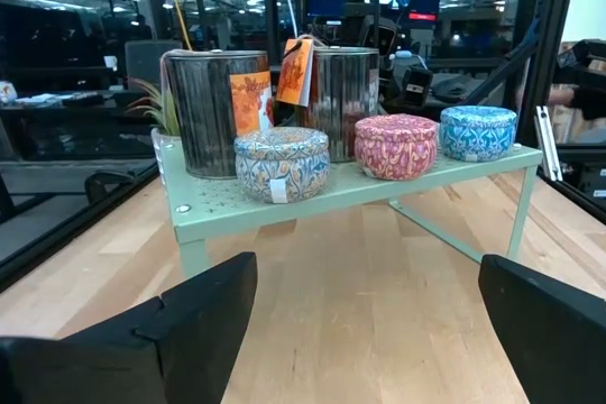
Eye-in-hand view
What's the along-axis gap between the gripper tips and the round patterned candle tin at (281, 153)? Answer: Roughly 0.116 metres.
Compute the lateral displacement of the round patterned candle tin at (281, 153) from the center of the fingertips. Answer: 0.041 metres left.
